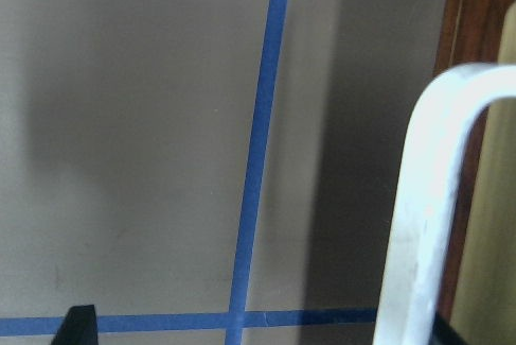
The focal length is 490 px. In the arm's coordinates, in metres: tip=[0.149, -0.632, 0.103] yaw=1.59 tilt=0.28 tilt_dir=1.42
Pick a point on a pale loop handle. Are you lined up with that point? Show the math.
Pale loop handle: pixel (430, 199)
Where the gripper would land: (174, 213)
Error right in the image ≈ 0.044 m
Error up in the image ≈ 0.042 m
Image right, in the arm's axes = (cos(yaw), sin(yaw)) = (cos(1.59), sin(1.59)) = (-0.019, 1.000)
Image up, in the arm's axes = (-sin(yaw), cos(yaw)) = (-1.000, -0.019)
Move = error right × image right + error up × image up = 0.044 × (-0.019, 1.000) + 0.042 × (-1.000, -0.019) = (-0.043, 0.043) m
Goal = tip + move = (0.149, -0.632) + (-0.043, 0.043) = (0.106, -0.589) m
Distance to move = √((-0.043)² + 0.043²) = 0.061 m
Lined up (within 0.02 m)? 0.061 ≥ 0.02, so no
